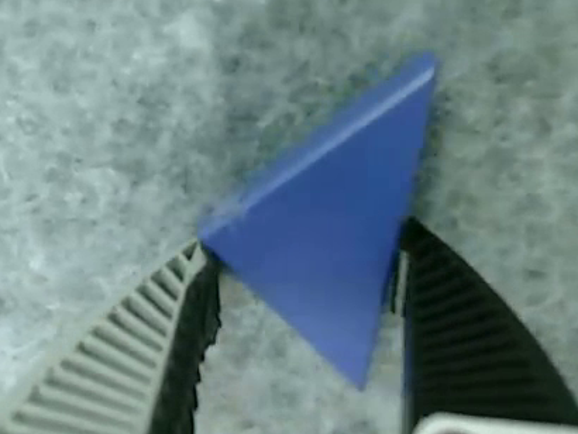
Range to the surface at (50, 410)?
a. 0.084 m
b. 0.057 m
a
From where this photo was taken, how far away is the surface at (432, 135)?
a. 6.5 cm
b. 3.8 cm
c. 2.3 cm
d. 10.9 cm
d
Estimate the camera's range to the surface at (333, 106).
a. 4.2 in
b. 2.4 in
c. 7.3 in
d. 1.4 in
a
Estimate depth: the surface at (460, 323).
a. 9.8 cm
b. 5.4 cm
a
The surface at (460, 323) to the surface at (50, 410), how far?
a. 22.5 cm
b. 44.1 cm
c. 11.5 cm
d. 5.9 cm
d
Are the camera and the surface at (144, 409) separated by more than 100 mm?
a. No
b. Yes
a
